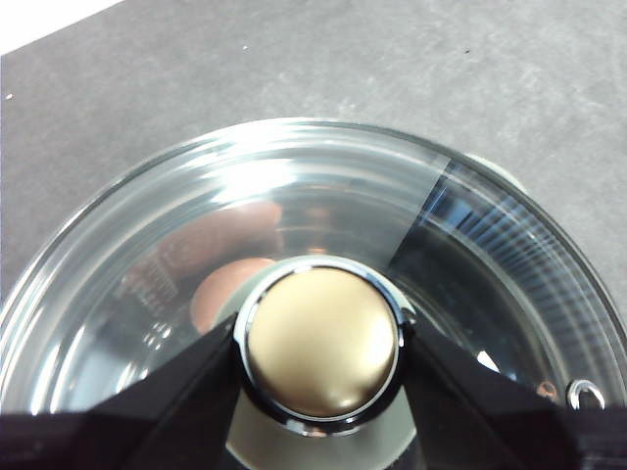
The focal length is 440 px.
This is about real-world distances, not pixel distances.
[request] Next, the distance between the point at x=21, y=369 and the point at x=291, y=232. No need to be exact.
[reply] I'd say 0.13 m.
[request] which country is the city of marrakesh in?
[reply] morocco
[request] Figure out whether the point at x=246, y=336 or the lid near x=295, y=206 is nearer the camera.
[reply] Looks like the point at x=246, y=336.
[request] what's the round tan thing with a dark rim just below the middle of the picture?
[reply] a knob on a clear lid
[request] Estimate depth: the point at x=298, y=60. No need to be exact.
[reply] Somewhere near 0.45 m.
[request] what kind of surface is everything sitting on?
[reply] it's a plain grey surface with a slightly speckled look.
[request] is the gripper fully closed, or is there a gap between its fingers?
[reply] there's a gap between them
